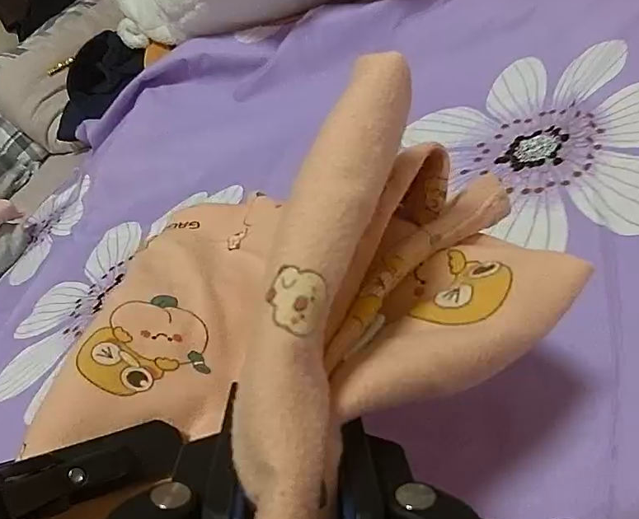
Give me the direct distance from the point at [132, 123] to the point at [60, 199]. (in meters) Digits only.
0.173
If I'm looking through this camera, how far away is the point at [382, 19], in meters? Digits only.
0.479
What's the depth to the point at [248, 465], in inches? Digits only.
3.3
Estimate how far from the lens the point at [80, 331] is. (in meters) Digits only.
0.377
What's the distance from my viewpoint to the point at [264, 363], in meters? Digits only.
0.087
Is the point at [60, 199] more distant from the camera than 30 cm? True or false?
True.
